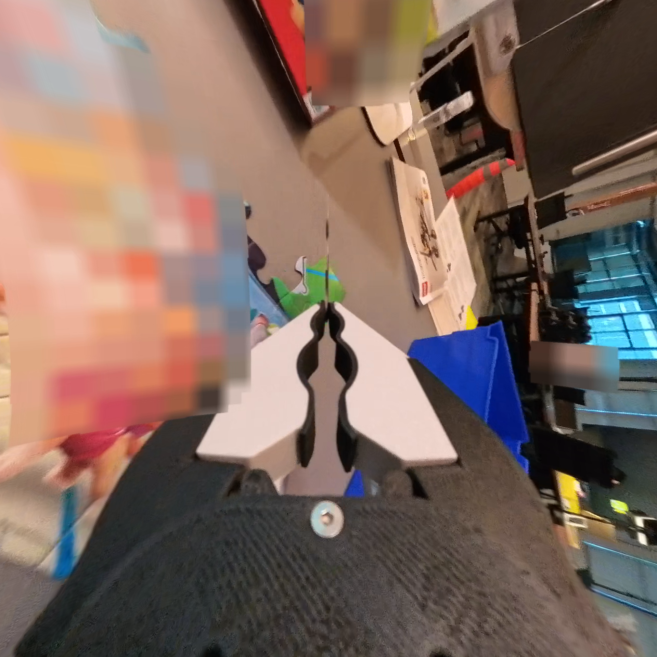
distance camera the spot at pixel x=476, y=200
a: 5.3 ft
b: 13.5 ft
c: 8.4 ft
Answer: b: 13.5 ft
how far away is the spot at pixel x=472, y=125 from the camera in this shot
a: 4.2 ft
b: 6.0 ft
Answer: b: 6.0 ft
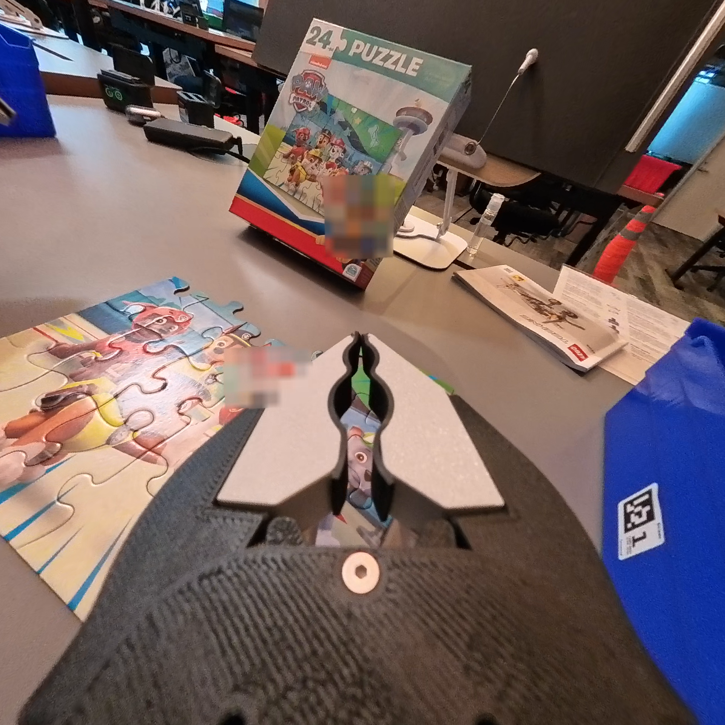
distance camera the spot at pixel x=383, y=373
Report lengths in feet.
Answer: 0.3 ft.
how far away is the spot at pixel x=625, y=252 from the camera in this shot
a: 13.7 ft
b: 7.0 ft
c: 1.8 ft
d: 3.6 ft
Answer: b: 7.0 ft
